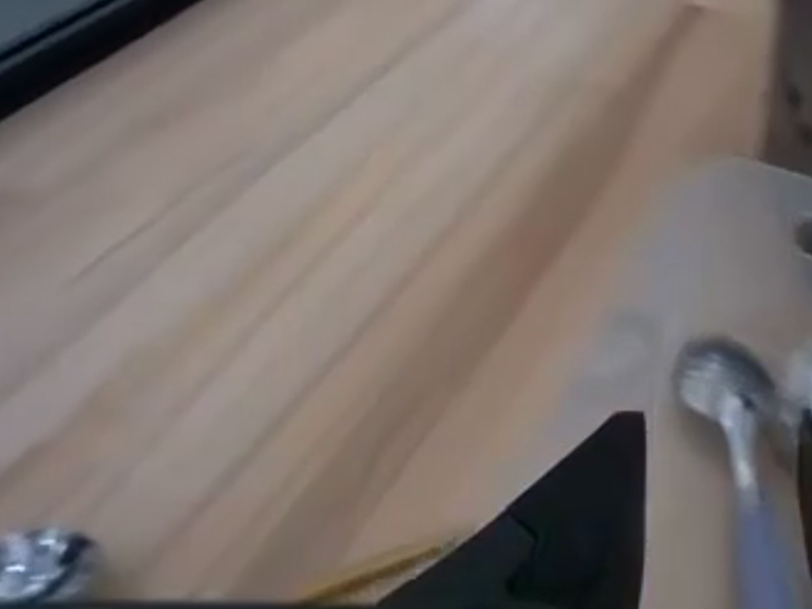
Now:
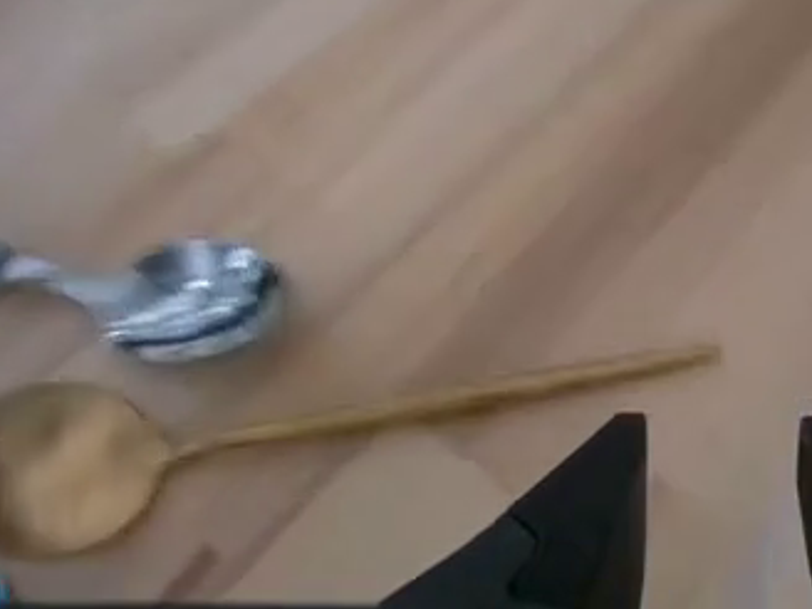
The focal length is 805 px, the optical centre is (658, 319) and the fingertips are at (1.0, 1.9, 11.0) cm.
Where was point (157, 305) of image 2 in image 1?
out of view
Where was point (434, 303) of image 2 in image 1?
[236, 540]
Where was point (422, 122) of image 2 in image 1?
[223, 397]
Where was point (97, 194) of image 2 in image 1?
out of view
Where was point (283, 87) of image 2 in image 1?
[105, 390]
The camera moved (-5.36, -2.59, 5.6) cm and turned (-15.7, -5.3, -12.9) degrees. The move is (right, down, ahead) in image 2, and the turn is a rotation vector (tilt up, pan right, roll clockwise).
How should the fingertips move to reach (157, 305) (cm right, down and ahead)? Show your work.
In image 1: out of view, so can't triangulate
Estimated depth ≈ 18.9 cm
Right of the camera = (x - centre x) × depth / focal length = (157 - 658) × 18.9 / 805 = -11.8 cm
Down from the camera = (y - centre y) × depth / focal length = (305 - 319) × 18.9 / 805 = -0.3 cm
Offset = (right, down, depth) - fingertips = (-11.8, -0.3, 18.9) - (1.0, 1.9, 11.0) = (-12.8, -2.2, 7.9) cm
If I closed now, would that point be between the fingertips? no
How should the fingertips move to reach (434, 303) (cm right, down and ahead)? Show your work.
In image 1: (236, 540)
Lens distortion: small
Corrected for the turn = (236, 540) rotated by (15.7, 5.3, 12.9) degrees = (322, 227)
Parallax in x = 322 - 434 = -112 px
Pixels from centre = 322 - 658 = -336 px
Depth = (focal length × move right - pixels from centre × move ahead) / parallax = (805 × (-5.36) - (-336) × 5.6) / (-112) = (-4314.8 - (-1881.6)) / (-112) = -2433.2 / (-112) = 21.7 cm
Right of the camera = (x - centre x) × depth / focal length = (434 - 658) × 21.7 / 805 = -6.0 cm
Down from the camera = (y - centre y) × depth / focal length = (303 - 319) × 21.7 / 805 = -0.4 cm
Offset = (right, down, depth) - fingertips = (-6.0, -0.4, 21.7) - (1.0, 1.9, 11.0) = (-7.0, -2.3, 10.7) cm
If I closed now, would that point be between the fingertips? no
